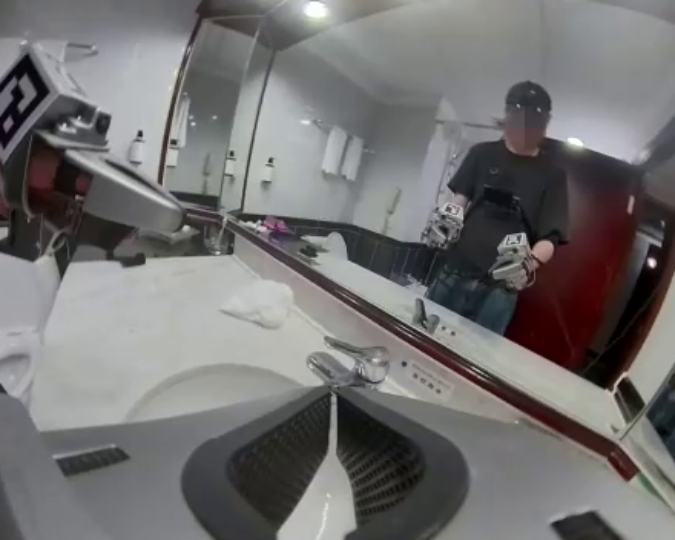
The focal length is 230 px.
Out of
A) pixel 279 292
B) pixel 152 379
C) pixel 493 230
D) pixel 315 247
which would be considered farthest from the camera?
pixel 315 247

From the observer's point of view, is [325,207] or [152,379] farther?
[325,207]

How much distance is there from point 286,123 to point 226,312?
53.62 inches

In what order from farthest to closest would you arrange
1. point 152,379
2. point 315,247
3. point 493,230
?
point 315,247 > point 493,230 > point 152,379

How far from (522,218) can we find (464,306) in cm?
44.1

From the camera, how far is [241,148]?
4.168 feet

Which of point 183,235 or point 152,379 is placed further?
point 183,235

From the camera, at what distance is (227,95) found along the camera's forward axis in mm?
1239

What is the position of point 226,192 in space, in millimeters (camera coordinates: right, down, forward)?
(-711, -495, 1353)

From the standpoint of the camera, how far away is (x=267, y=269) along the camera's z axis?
73.7 centimetres

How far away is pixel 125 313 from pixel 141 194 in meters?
0.459

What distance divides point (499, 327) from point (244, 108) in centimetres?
178.5

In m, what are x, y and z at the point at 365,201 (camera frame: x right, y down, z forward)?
(0.262, -0.630, 2.076)

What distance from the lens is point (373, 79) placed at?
61.07 inches

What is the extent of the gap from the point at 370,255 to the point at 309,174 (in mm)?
935

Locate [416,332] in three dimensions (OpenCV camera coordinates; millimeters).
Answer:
(149, 117, 416)

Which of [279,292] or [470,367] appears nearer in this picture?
[470,367]

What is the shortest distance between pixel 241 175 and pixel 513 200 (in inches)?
57.67

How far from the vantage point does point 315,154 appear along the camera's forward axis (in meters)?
1.609

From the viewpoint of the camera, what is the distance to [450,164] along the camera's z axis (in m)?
2.025

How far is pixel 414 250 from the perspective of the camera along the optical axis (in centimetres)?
220.8

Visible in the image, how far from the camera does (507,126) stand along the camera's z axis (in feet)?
2.456

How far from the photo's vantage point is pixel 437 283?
1.056 m
